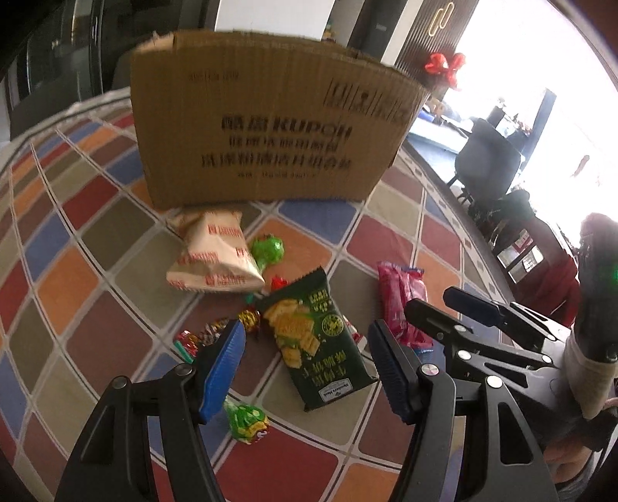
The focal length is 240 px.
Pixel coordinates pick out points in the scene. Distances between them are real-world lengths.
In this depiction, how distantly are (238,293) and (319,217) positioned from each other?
11.3cm

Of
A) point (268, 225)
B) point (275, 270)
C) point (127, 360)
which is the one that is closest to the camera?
point (127, 360)

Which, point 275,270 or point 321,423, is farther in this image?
point 275,270

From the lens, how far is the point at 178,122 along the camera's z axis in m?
0.125

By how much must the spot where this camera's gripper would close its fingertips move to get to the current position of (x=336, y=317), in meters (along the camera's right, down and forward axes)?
(0.019, 0.000, 0.019)

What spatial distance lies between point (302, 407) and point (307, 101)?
211mm

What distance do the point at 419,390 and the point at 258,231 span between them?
17.9cm

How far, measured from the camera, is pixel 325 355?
0.459 ft

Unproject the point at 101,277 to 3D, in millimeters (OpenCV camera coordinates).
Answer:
(-172, 12, 145)

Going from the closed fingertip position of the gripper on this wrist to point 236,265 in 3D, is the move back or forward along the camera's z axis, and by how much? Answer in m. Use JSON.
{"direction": "forward", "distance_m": 0.024}

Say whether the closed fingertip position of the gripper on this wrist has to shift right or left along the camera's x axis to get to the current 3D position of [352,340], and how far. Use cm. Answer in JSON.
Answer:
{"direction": "right", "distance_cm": 3.0}

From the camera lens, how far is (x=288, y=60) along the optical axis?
0.108 meters

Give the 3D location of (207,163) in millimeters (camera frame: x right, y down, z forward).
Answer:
(-79, -79, 166)

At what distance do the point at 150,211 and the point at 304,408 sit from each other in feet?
0.705

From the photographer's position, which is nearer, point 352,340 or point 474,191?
point 352,340

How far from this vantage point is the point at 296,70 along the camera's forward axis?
0.380 feet

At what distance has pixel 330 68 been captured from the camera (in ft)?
0.386

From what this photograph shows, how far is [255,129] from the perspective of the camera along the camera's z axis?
15.1cm

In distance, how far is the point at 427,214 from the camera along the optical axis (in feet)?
0.968

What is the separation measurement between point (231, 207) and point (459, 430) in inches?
11.85

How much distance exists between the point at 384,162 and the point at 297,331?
0.177m

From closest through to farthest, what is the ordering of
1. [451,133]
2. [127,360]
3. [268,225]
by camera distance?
[127,360], [268,225], [451,133]

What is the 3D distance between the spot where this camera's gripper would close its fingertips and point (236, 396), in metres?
0.070

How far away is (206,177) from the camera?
0.178m

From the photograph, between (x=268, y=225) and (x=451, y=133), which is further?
(x=451, y=133)

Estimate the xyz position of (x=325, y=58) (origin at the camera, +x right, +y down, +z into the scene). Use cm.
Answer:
(1.2, -13.1, 11.0)

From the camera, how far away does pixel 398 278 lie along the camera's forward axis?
198 mm
